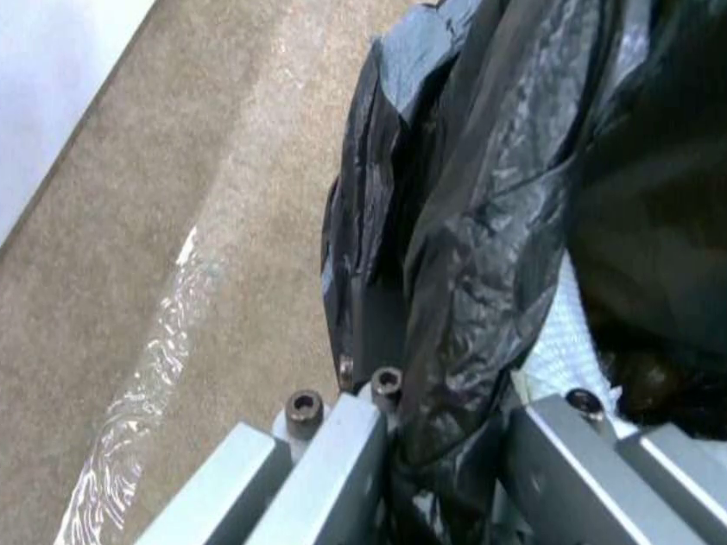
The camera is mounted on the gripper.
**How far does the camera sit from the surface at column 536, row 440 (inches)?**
About 3.6 inches

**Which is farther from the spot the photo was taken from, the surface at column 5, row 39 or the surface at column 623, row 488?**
The surface at column 5, row 39

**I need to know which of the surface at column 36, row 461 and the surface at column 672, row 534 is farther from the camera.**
The surface at column 36, row 461

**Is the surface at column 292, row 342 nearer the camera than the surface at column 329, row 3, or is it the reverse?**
The surface at column 292, row 342

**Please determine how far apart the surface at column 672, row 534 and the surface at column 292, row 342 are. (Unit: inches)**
About 16.4 inches

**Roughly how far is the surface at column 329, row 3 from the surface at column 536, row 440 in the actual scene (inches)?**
About 25.8 inches

